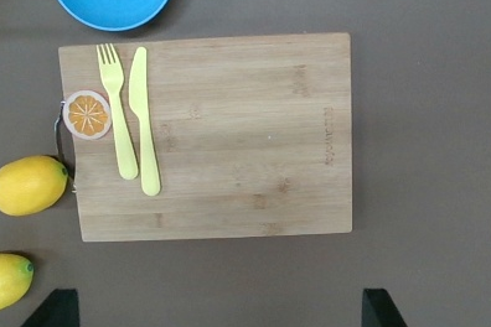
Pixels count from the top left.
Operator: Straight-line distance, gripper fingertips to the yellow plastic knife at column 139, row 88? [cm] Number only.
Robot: 41.0
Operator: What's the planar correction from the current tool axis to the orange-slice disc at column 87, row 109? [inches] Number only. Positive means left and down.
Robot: 7.1, -1.5
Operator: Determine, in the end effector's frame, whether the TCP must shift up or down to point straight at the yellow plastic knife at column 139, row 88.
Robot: up
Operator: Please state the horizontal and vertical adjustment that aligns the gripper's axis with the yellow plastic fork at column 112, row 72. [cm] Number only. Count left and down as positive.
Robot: 14.8, -8.0
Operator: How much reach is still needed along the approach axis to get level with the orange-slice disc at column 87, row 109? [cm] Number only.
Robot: 39.2
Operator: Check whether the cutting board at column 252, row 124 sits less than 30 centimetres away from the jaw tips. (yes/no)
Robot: no
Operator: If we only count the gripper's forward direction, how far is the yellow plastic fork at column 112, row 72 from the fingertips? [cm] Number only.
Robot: 38.5
